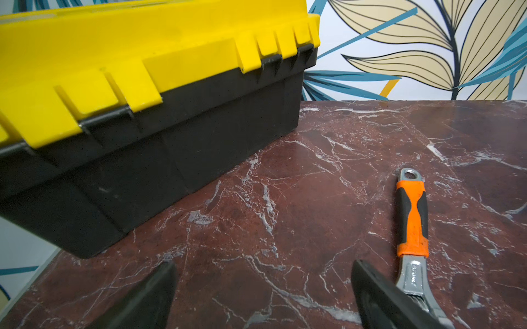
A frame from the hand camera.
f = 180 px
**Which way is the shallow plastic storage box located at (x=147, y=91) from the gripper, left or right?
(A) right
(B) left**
B

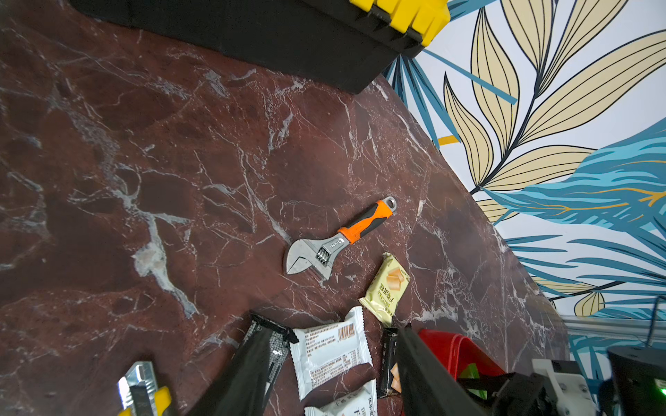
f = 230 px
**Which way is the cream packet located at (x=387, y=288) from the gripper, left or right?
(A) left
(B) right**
B

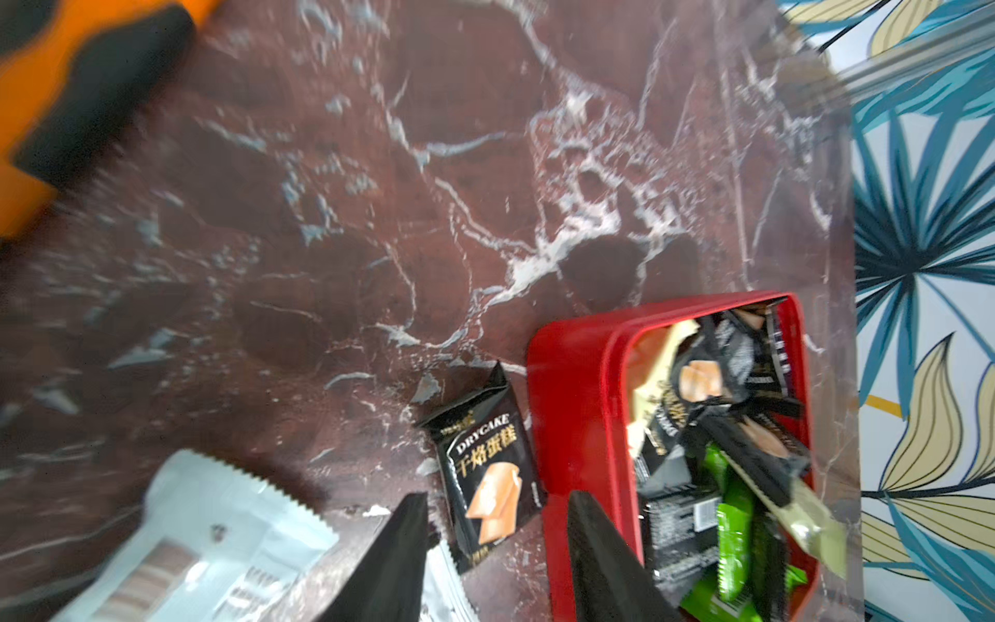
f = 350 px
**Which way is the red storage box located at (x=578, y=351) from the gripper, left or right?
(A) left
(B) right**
B

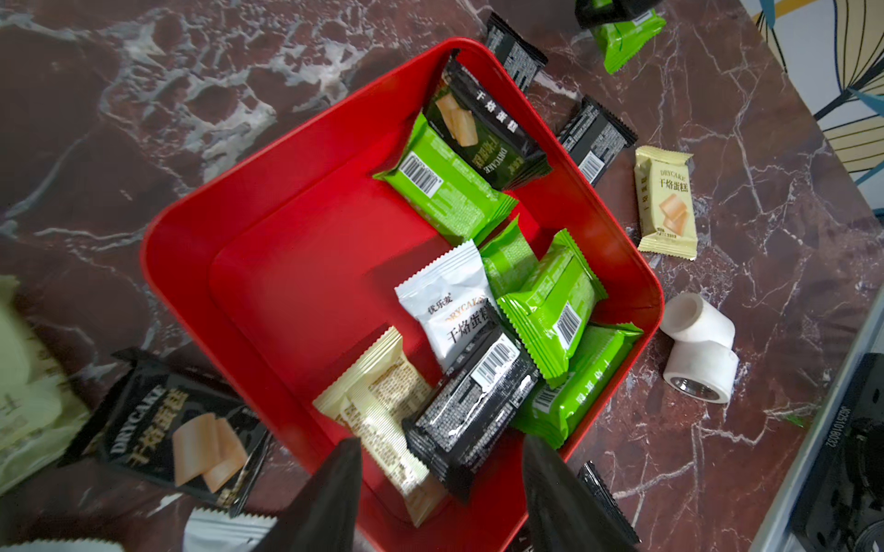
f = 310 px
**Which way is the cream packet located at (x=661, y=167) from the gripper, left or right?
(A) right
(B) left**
A

